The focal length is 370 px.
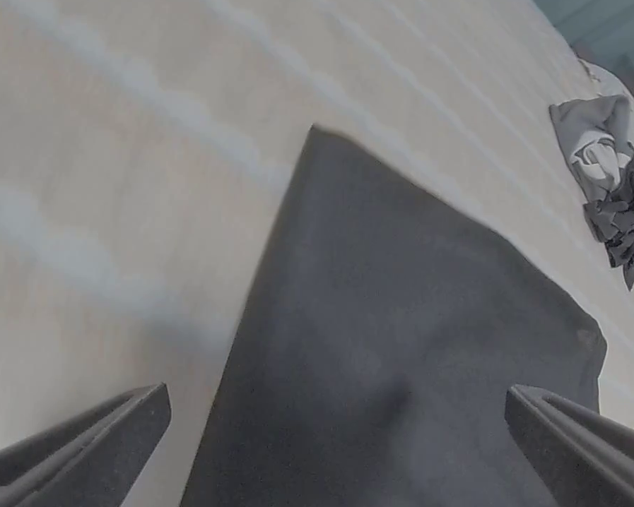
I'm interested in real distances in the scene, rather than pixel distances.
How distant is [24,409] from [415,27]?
37.8cm

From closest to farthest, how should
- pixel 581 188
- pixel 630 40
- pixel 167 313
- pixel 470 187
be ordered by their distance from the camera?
1. pixel 167 313
2. pixel 470 187
3. pixel 581 188
4. pixel 630 40

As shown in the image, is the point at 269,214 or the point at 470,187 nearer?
the point at 269,214

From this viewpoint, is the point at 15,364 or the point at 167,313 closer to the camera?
the point at 15,364

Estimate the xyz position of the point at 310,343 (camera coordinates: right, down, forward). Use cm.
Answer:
(-0.3, 3.4, 13.7)

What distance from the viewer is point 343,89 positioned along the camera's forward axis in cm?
21.2

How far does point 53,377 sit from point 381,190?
0.161 meters

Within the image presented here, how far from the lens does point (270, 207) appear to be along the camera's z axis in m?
0.160

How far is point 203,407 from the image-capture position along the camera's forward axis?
0.122 meters

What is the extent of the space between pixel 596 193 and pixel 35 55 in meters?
0.630

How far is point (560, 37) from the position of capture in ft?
3.027

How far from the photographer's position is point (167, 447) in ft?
0.365

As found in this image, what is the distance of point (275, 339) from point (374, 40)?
9.20 inches

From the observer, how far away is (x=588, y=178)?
0.450 m

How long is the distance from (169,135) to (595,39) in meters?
1.879

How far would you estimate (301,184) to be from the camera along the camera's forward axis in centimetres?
16.0

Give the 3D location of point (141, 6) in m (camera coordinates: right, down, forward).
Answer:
(-0.088, -0.119, 0.146)

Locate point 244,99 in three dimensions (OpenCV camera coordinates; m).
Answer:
(-0.036, -0.075, 0.168)

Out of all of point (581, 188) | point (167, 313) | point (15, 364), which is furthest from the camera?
point (581, 188)

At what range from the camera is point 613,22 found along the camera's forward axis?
42.72 inches

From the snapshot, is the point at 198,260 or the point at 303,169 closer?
the point at 198,260

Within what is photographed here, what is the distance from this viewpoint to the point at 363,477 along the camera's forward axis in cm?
13.2

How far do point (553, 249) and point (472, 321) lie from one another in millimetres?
212
